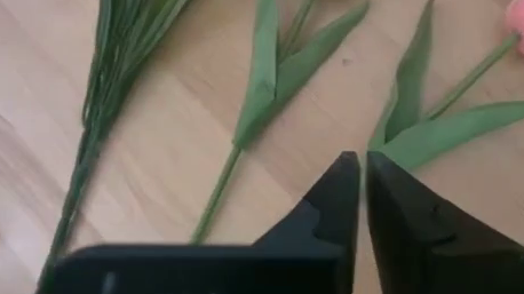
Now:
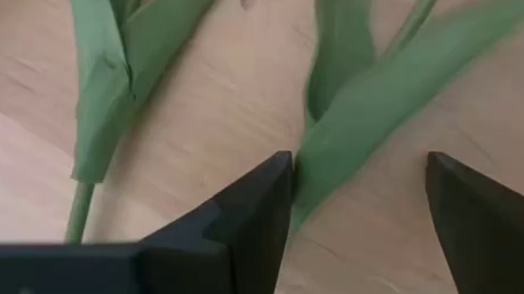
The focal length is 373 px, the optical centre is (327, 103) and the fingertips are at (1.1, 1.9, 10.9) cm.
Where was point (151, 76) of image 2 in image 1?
[285, 96]
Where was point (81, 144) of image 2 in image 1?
[240, 128]
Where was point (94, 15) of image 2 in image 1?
[265, 59]
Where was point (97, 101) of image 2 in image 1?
[254, 106]
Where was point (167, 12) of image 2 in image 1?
[301, 62]
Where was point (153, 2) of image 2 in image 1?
[296, 56]
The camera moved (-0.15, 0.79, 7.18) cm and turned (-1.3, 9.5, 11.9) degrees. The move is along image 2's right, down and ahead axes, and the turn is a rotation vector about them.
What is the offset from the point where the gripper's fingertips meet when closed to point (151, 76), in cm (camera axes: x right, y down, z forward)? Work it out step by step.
Match in image 1: (285, 96)
Lens distortion: small
With the camera's turn undone = (285, 96) rotated by (1.3, -9.5, -11.9) degrees = (220, 103)
Parallax in x = 220 − 151 = 69 px
Pixels from centre = 220 − 327 = -107 px
Depth = (focal length × move right − pixels from centre × move ahead) ÷ parallax = (373 × (-0.15) − (-107) × 7.18) ÷ 69 = (-55.95 − (-768.26)) ÷ 69 = 712.31 ÷ 69 = 10.3 cm
Right of the camera = (x − centre x) × depth ÷ focal length = (151 − 327) × 10.3 ÷ 373 = -4.9 cm
Down from the camera = (y − centre y) × depth ÷ focal length = (76 − 103) × 10.3 ÷ 373 = -0.7 cm
From the fingertips = (right, down, depth) − fingertips = (-4.9, -0.7, 10.3) − (1.1, 1.9, 10.9) = (-6.0, -2.6, -0.6) cm
Between the fingers? no
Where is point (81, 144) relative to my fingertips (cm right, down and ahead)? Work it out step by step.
Match in image 1: (240, 128)
Lens distortion: small
With the camera's turn undone = (240, 128) rotated by (1.3, -9.5, -11.9) degrees = (179, 146)
Parallax in x = 179 − 81 = 98 px
Pixels from centre = 179 − 327 = -148 px
Depth = (focal length × move right − pixels from centre × move ahead) ÷ parallax = (373 × (-0.15) − (-148) × 7.18) ÷ 98 = (-55.95 − (-1062.64)) ÷ 98 = 1006.69 ÷ 98 = 10.3 cm
Right of the camera = (x − centre x) × depth ÷ focal length = (81 − 327) × 10.3 ÷ 373 = -6.8 cm
Down from the camera = (y − centre y) × depth ÷ focal length = (144 − 103) × 10.3 ÷ 373 = 1.1 cm
From the fingertips = (right, down, depth) − fingertips = (-6.8, 1.1, 10.3) − (1.1, 1.9, 10.9) = (-7.9, -0.8, -0.6) cm
Between the fingers? no
